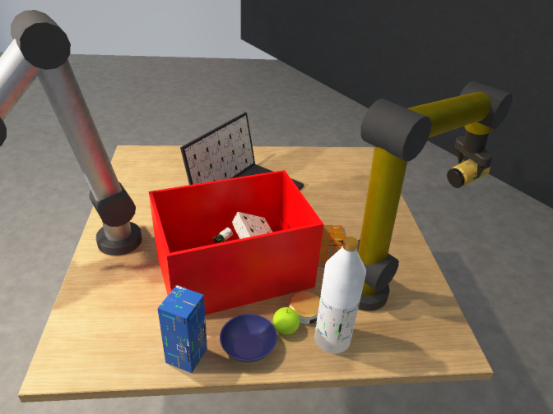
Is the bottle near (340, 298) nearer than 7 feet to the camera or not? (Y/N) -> Y
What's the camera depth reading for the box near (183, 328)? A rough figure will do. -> Around 3 feet
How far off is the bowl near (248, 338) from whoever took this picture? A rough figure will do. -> Around 4 feet
